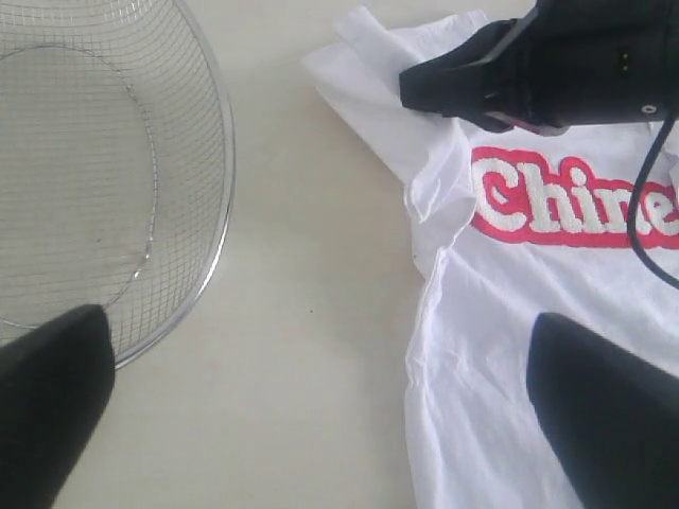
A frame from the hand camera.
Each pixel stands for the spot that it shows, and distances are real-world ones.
distance the point at (676, 207) and the point at (105, 46)
Somewhere around 51.4 cm.
how far away is the point at (510, 193) from the camera in this shot
I'd estimate 43.8 cm.
Between the point at (676, 207) and the point at (499, 443), which is at greater depth?
The point at (676, 207) is the farther one.
Checking: how far is the point at (105, 46) from my camera right now?
Its depth is about 40.9 cm.
Is the point at (226, 141) further away from the camera than the point at (642, 41)? (Y/N)
Y
Report the point-to-point distance between the point at (642, 41) and the point at (499, 443).
It's about 25.4 cm.
